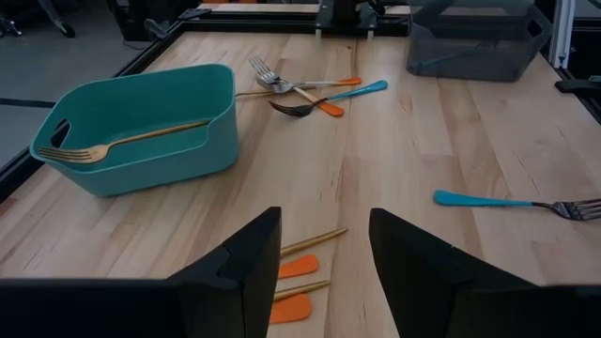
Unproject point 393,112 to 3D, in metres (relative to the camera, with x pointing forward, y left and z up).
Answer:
(0.442, -0.133, 0.087)

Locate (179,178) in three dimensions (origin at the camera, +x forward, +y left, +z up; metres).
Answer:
(0.350, 0.141, -0.008)

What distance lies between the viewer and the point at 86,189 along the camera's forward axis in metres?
0.323

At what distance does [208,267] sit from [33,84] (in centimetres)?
321.6

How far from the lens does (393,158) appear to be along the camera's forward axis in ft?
1.232

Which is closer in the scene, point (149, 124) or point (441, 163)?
point (441, 163)

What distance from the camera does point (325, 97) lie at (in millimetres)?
476

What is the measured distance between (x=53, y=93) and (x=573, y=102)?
116.31 inches

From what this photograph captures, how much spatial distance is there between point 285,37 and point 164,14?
256.0cm

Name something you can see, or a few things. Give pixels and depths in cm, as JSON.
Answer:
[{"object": "gold fork", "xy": [123, 141], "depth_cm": 34.6}]

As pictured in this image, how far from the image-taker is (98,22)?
3.266 m

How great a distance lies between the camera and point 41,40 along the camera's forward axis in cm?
297.6

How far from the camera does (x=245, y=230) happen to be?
8.4 cm

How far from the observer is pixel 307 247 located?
293 millimetres

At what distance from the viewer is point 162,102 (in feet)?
1.354

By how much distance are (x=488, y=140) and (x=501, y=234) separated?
149 mm

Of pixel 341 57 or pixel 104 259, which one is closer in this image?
pixel 104 259

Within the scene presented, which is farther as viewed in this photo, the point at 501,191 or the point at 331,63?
the point at 331,63
